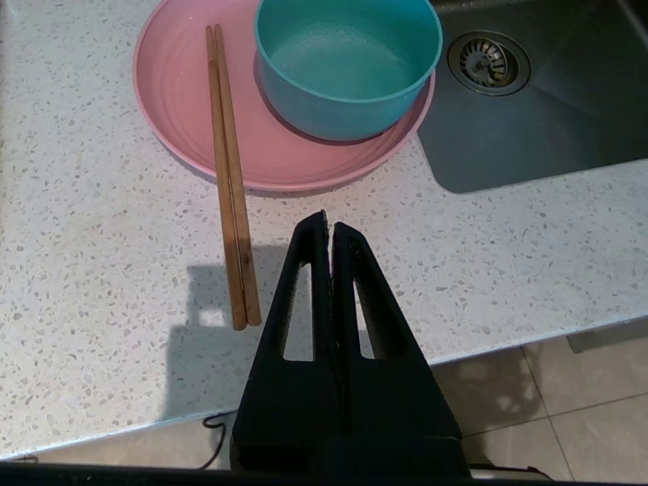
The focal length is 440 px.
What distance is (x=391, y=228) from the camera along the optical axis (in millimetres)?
290

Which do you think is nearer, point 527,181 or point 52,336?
point 52,336

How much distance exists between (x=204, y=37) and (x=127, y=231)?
6.26 inches

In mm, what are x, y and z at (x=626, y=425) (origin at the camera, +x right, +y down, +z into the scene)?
(718, 438, 1108)

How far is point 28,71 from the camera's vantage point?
0.308 metres

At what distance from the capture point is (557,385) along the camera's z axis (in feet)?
3.678

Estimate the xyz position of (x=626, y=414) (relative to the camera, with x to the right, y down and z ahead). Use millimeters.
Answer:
(726, 414, 1117)

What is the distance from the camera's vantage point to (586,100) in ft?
1.152

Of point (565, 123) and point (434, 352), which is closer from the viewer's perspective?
point (434, 352)

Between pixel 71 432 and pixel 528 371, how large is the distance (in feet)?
3.663

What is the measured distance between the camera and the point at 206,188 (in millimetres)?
290

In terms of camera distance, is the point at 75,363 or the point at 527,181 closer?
the point at 75,363

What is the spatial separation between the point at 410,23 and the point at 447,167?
99 mm

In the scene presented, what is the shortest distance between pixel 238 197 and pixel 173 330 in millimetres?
89

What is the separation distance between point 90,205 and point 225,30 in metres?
0.166

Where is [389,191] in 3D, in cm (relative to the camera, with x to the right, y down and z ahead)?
(4.3, -3.4, 30.0)

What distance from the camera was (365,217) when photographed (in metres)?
0.290

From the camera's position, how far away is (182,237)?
0.906 feet

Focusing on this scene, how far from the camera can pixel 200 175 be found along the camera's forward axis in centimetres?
29.4

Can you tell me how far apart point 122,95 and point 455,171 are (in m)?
0.245

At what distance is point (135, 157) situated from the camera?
0.293 m
